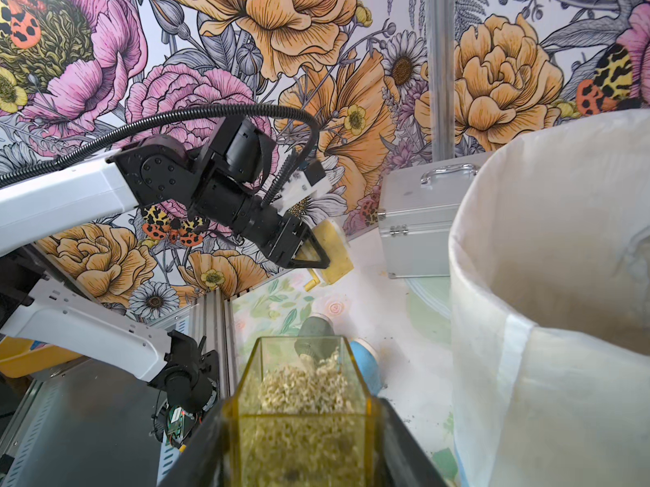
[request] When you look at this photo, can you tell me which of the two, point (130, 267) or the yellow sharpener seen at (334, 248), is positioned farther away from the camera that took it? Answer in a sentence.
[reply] Comparing the yellow sharpener seen at (334, 248) and point (130, 267), the more distant object is point (130, 267).
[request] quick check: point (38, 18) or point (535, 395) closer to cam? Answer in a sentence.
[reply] Comparing point (38, 18) with point (535, 395), the nearer to the camera is point (535, 395).
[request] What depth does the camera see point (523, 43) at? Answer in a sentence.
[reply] Point (523, 43) lies at roughly 20.1 inches from the camera.
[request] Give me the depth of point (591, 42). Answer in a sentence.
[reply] The photo places point (591, 42) at a depth of 17.0 inches.
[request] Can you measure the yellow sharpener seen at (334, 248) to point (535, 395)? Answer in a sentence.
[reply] A straight line from the yellow sharpener seen at (334, 248) to point (535, 395) would be 10.3 inches long.
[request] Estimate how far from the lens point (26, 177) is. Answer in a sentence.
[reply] From the lens, point (26, 177) is about 9.7 inches away.
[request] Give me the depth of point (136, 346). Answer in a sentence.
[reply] Relative to the camera, point (136, 346) sits at a depth of 14.6 inches.
